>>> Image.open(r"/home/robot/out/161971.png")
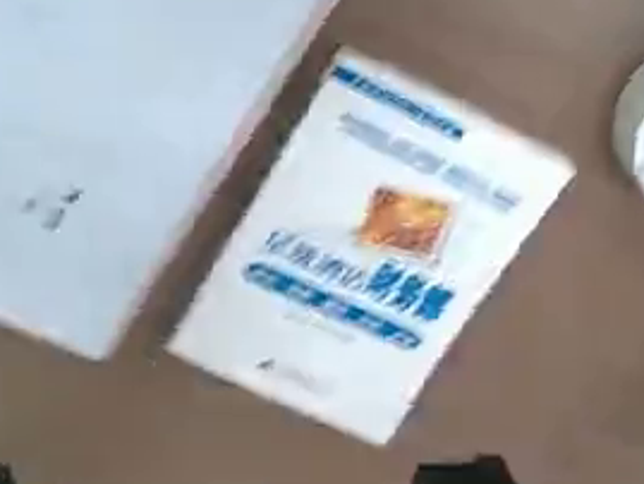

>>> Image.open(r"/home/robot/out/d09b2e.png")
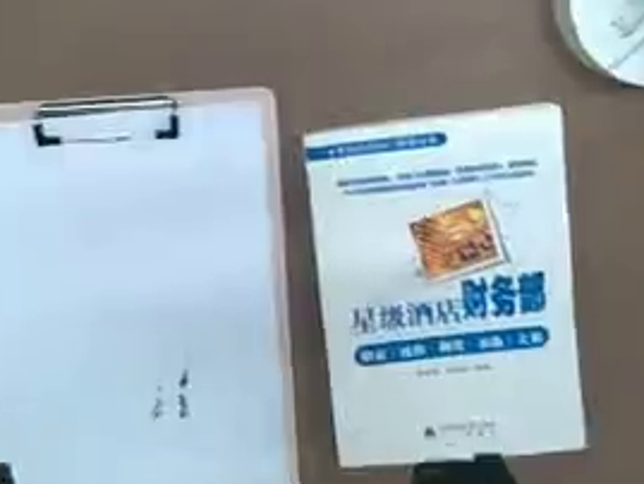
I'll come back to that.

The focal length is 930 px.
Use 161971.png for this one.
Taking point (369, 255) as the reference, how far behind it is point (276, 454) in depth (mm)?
96
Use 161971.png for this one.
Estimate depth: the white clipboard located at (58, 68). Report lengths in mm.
530
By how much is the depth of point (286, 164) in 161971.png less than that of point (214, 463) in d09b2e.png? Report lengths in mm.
100
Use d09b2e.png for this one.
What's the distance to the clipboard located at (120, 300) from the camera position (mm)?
634
